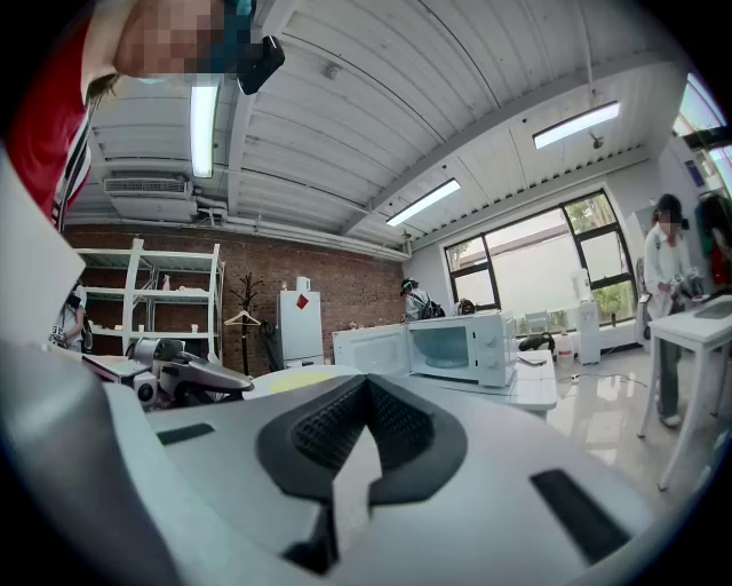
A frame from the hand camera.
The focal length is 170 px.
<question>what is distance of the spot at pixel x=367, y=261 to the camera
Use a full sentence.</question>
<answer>The camera is separated from the spot at pixel x=367, y=261 by 3.60 metres.</answer>
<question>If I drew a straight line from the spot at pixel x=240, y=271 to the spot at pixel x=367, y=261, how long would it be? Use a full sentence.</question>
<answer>The 3D distance between the spot at pixel x=240, y=271 and the spot at pixel x=367, y=261 comes to 2.36 metres.</answer>
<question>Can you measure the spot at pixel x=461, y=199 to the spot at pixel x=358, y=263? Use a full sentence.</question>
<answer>The spot at pixel x=461, y=199 and the spot at pixel x=358, y=263 sit about 2.21 metres from each other.</answer>
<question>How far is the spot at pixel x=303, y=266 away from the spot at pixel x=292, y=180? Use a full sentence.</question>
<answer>The direct distance between the spot at pixel x=303, y=266 and the spot at pixel x=292, y=180 works out to 1.34 metres.</answer>
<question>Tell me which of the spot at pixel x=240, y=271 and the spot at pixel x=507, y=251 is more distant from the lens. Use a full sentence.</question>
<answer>Of the spot at pixel x=240, y=271 and the spot at pixel x=507, y=251, the one sitting further away is the spot at pixel x=507, y=251.</answer>
